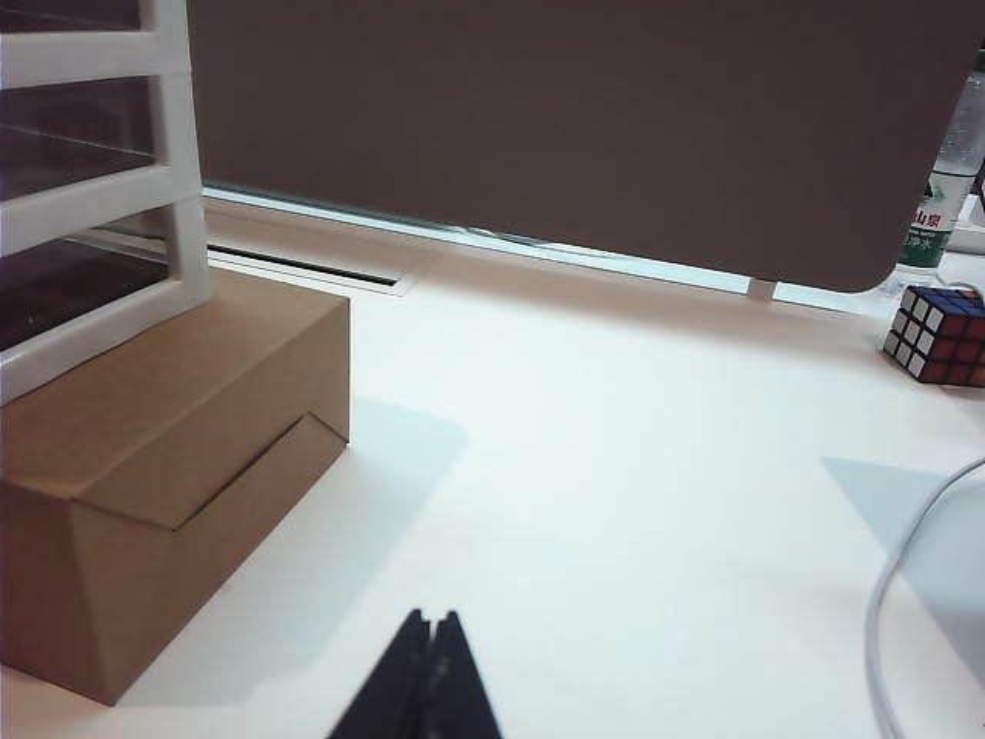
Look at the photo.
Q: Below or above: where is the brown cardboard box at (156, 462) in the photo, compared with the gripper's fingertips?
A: In the photo, the brown cardboard box at (156, 462) is above the gripper's fingertips.
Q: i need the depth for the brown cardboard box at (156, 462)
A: The brown cardboard box at (156, 462) sits about 23.7 centimeters away.
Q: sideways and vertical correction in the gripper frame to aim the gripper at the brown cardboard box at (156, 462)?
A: Aligning the claw with the brown cardboard box at (156, 462) in the end effector's frame takes 11.0 centimeters to the left and 7.0 centimeters down.
